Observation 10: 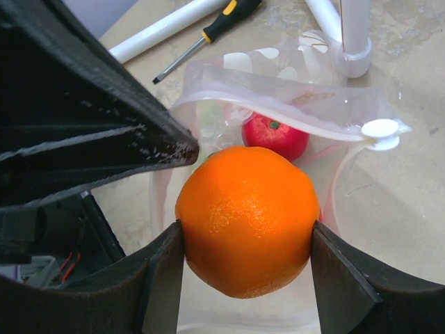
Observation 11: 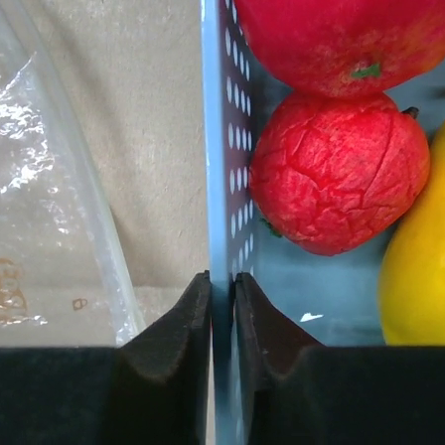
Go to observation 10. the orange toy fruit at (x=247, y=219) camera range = 12.3 cm.
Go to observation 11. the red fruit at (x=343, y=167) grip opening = 5.9 cm.
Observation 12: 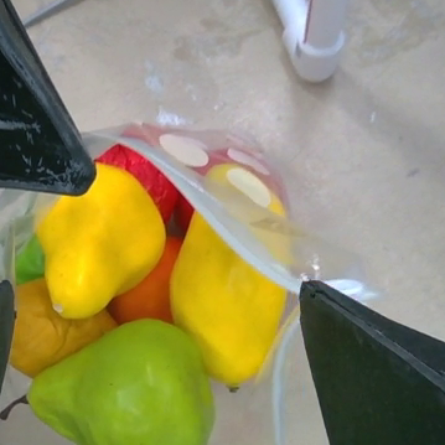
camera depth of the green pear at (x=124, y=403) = 23.6 cm.
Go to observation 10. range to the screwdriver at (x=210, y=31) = 41.7 cm.
